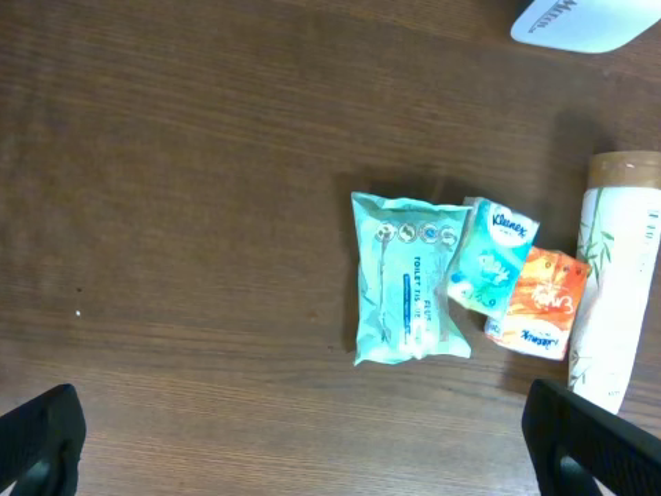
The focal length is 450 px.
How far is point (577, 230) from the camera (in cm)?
35.2
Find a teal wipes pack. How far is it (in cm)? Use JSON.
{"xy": [409, 295], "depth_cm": 31.0}
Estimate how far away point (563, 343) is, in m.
0.32
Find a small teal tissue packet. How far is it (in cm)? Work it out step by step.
Location: (488, 258)
Edges: (466, 307), (505, 207)
Apparent size = √((505 − 466)² + (307 − 207)²) = 107 px
True size ≈ 7.5 cm
Depth = focal length × true size ÷ apparent size = 450 × 7.5 ÷ 107 = 31.5 cm
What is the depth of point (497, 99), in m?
0.34
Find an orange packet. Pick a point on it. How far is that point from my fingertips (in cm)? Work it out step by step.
Where the fingertips would meet: at (302, 407), depth ≈ 9.5 cm
Orange packet: at (543, 302), depth ≈ 32.4 cm
Forward = object depth − fingertip depth = 32.4 − 9.5 = 22.9 cm
Right of the fingertips ≈ 17.3 cm
Down from the fingertips ≈ 0.5 cm
Distance = √(forward² + right² + down²) = √(22.9² + 17.3² + 0.5²) = 28.7 cm
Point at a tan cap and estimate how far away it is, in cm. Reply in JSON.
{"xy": [628, 170], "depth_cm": 30.8}
